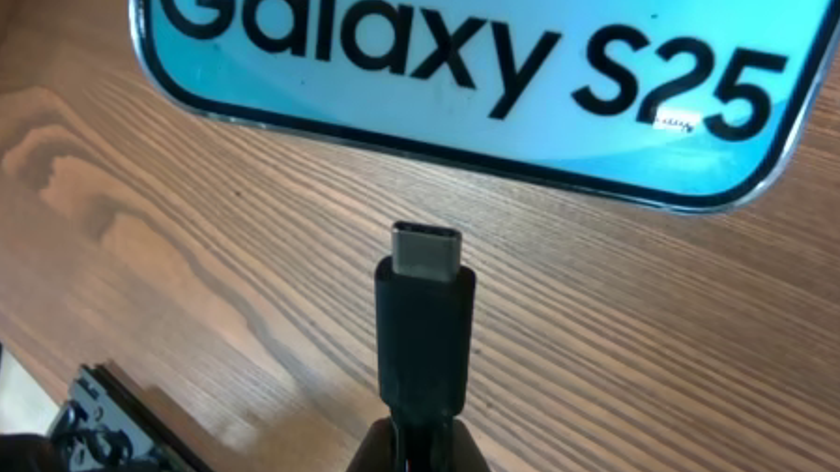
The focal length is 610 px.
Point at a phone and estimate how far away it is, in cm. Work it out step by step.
Location: (562, 38)
Edge pixels: (137, 50), (833, 50)
Size in pixels = 833 - 137 = 696 px
Physical size ≈ 6.9 cm
Depth = focal length · physical size / size in pixels = 610 · 6.9 / 696 = 6.0 cm
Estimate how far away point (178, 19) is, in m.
0.063
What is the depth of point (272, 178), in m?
0.457
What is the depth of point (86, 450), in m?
0.452
